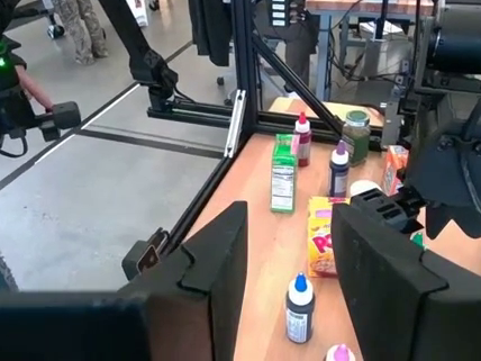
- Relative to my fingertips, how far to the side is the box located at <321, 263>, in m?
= right: 0.078
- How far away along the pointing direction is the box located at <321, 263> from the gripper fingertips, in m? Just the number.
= 0.336
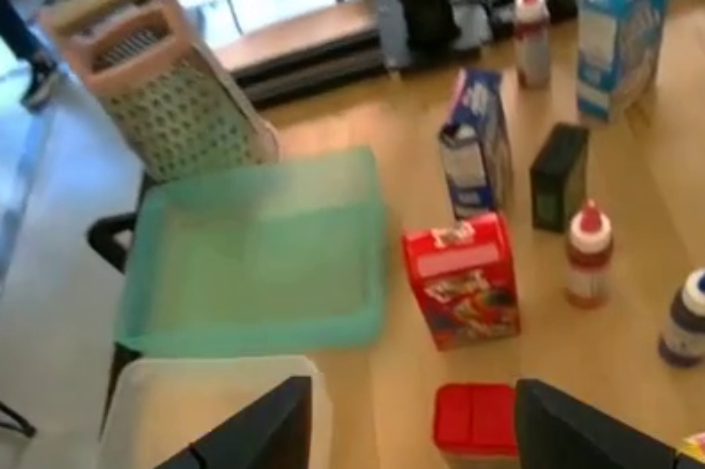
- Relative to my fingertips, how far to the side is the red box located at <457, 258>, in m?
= right: 0.057
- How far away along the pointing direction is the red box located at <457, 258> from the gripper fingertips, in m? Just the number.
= 0.287
